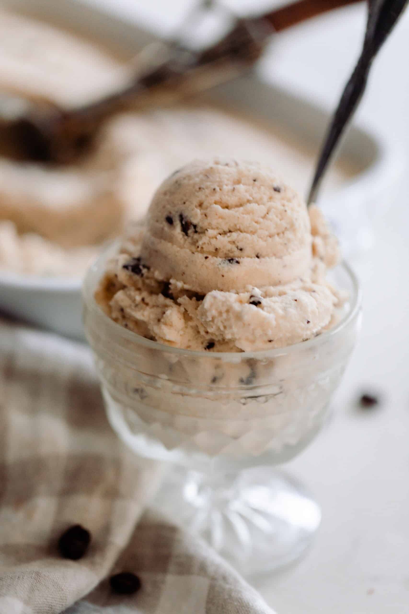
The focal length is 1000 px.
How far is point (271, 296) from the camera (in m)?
0.275
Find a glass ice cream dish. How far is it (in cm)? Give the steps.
Pixel: (224, 353)
Edges: (215, 159), (246, 574)
Size in the image = sqrt((246 - 215)^2 + (574 - 159)^2) = 416 px
Actual size: about 11.7 cm
Depth = focal length * actual size / size in the image = 1000 * 11.7 / 416 = 28.1 cm
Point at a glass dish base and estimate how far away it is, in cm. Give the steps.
Pixel: (243, 514)
Edges: (159, 491), (313, 535)
Size in the image = sqrt((313 - 159)^2 + (535 - 491)^2) = 160 px
Actual size: about 5.4 cm
Depth = focal length * actual size / size in the image = 1000 * 5.4 / 160 = 33.8 cm
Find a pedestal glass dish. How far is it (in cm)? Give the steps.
Pixel: (226, 427)
Edges: (91, 267), (314, 532)
Size in the image = sqrt((314 - 91)^2 + (532 - 267)^2) = 346 px
Actual size: about 10.1 cm
Depth = focal length * actual size / size in the image = 1000 * 10.1 / 346 = 29.2 cm
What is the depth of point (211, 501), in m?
0.346
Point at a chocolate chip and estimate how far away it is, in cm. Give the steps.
Pixel: (74, 543)
Edges: (64, 558), (83, 527)
Size in the image = sqrt((83 - 64)^2 + (558 - 527)^2) = 36 px
Actual size: about 1.1 cm
Depth = focal length * actual size / size in the image = 1000 * 1.1 / 36 = 30.6 cm
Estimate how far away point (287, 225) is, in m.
0.281
